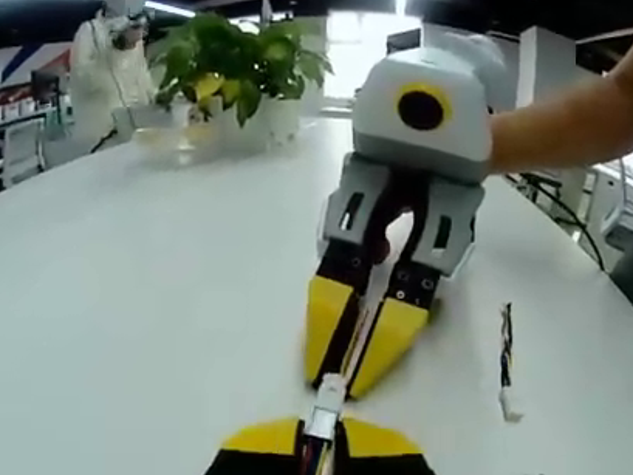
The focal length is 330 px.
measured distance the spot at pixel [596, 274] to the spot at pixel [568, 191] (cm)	355.6
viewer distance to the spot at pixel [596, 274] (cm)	24.7
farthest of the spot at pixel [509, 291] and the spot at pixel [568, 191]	spot at pixel [568, 191]
